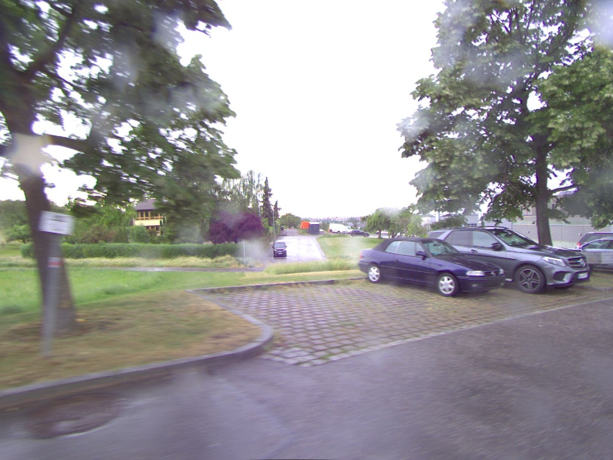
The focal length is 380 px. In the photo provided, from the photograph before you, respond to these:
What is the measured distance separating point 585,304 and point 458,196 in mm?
4459

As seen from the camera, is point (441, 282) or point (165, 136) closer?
point (165, 136)

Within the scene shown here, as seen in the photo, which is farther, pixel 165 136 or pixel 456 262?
pixel 456 262

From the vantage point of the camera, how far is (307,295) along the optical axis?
882 centimetres

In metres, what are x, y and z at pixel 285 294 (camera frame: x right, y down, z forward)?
(-0.51, 1.46, 8.84)

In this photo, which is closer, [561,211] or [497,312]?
[497,312]

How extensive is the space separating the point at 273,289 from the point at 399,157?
6983mm

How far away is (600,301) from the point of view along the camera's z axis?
877 cm

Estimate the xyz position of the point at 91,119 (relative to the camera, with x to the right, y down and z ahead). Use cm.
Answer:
(-348, -171, 600)

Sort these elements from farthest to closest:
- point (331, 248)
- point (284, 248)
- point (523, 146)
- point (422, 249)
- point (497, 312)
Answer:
point (331, 248) → point (284, 248) → point (523, 146) → point (422, 249) → point (497, 312)

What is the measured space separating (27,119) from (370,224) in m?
64.3

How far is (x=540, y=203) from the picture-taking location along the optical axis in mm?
13165

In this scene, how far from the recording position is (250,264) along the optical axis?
1538 inches

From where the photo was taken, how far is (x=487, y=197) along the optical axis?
1283 centimetres

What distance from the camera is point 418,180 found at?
13922 millimetres

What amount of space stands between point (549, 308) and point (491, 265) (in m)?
1.79

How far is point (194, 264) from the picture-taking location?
39203 mm

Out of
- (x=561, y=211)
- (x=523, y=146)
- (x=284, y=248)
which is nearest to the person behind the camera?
(x=523, y=146)

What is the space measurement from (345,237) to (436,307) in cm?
6855

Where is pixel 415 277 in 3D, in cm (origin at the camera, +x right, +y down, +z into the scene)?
(289, 121, 1014)

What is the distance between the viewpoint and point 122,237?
48.4 metres

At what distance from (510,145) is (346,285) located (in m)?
6.57

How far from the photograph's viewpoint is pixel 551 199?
1263cm
